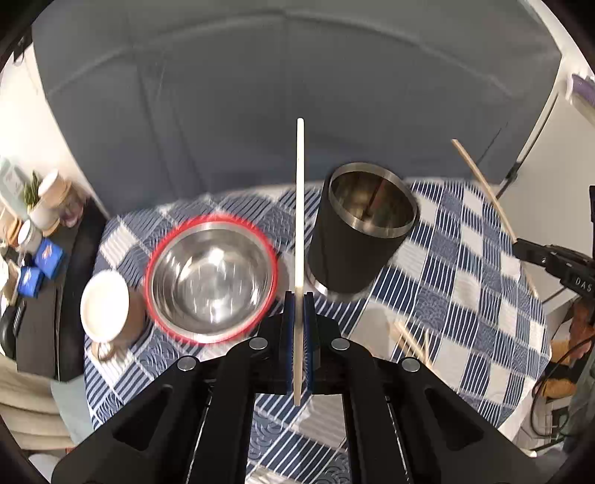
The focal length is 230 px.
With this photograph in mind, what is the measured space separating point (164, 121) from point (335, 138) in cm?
28.1

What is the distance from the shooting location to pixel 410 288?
347 mm

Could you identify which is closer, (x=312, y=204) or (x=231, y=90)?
(x=231, y=90)

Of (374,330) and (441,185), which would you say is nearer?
(374,330)

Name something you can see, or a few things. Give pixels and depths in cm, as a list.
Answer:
- blue-and-white checked cloth (465, 261): 38.7 cm
- white-lined brown mug (106, 309): 21.7 cm

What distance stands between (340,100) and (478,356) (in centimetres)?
50.0

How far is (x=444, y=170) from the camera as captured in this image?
48.3cm

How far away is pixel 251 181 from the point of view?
16.15 inches

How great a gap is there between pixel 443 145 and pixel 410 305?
36.2cm

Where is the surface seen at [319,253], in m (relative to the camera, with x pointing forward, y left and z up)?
(0.280, -0.028, -0.014)

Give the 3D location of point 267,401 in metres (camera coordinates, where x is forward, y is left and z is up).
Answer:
(0.243, 0.038, -0.206)

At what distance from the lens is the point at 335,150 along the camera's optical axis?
387 mm

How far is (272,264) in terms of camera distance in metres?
0.285

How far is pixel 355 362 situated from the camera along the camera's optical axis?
0.069 m

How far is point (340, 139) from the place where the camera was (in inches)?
14.44

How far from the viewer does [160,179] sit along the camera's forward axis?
1.140ft

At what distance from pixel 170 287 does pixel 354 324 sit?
0.873ft

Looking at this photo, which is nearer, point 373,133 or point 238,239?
point 238,239
